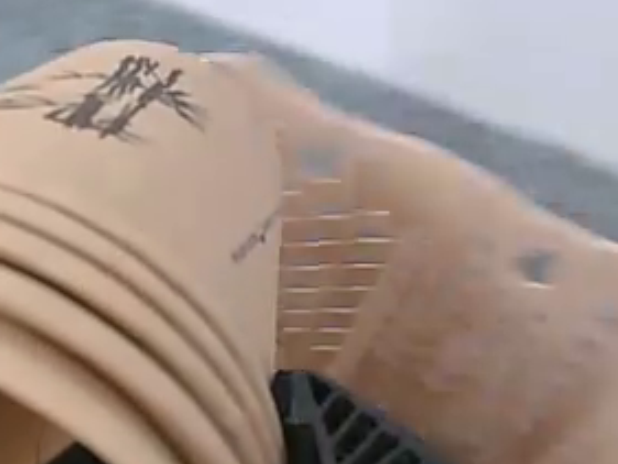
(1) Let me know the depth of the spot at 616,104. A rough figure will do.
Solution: The spot at 616,104 sits about 42 cm away.
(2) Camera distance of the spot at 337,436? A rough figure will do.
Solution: Its depth is about 12 cm.
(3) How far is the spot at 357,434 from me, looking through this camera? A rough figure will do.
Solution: Roughly 12 cm.
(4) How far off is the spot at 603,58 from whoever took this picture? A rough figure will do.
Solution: The camera is 40 cm from the spot at 603,58.
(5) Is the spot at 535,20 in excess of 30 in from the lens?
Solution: No.
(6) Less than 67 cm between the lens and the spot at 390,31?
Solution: Yes.
